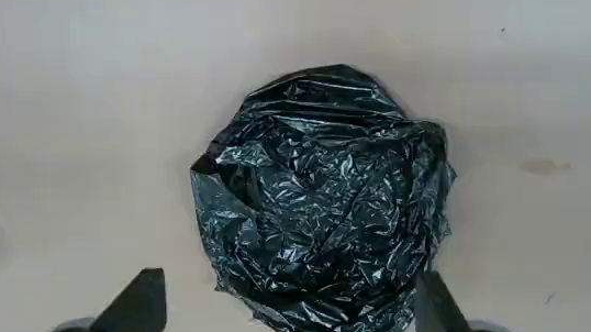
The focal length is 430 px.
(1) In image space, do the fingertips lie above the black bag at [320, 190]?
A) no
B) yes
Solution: A
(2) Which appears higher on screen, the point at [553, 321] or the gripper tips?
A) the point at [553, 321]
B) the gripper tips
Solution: B
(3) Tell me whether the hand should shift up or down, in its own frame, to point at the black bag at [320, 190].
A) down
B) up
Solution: A
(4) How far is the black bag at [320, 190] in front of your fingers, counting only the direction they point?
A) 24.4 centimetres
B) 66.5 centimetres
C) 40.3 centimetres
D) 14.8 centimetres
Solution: C
